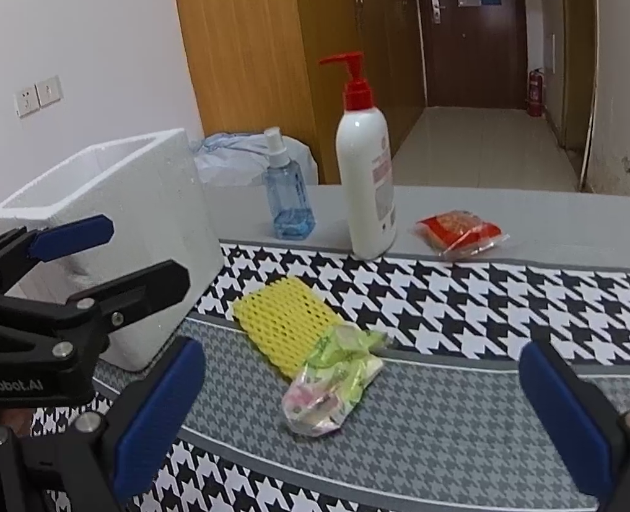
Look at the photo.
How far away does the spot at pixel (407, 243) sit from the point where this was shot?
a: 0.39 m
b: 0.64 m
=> a
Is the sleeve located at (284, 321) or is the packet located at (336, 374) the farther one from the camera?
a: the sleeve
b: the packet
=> a
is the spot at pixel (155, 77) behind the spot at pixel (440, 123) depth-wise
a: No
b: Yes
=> a
